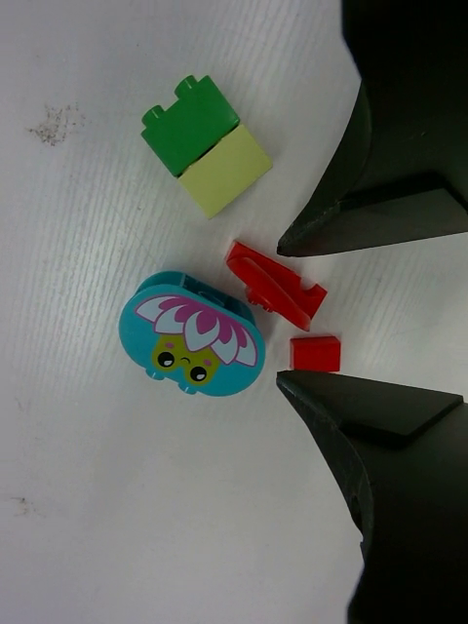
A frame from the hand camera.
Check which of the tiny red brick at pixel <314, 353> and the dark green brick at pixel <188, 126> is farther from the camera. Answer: The tiny red brick sits farther back.
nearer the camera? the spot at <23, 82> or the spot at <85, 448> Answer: The spot at <23, 82> is closer to the camera.
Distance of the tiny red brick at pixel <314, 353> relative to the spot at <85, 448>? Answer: Roughly 131 millimetres.
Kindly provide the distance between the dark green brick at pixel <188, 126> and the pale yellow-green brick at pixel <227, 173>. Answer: approx 21 millimetres
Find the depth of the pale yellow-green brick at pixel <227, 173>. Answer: It's 142 millimetres away.
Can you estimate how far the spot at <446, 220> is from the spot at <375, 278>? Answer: About 97 millimetres.
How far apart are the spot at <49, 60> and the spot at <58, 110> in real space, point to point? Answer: Straight line: 18 millimetres.
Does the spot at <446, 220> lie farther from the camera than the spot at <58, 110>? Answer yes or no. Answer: No
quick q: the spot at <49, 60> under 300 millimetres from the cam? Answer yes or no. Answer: Yes
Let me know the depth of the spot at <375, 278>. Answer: The depth is 189 millimetres.
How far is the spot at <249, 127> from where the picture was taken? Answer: 165 millimetres or so.
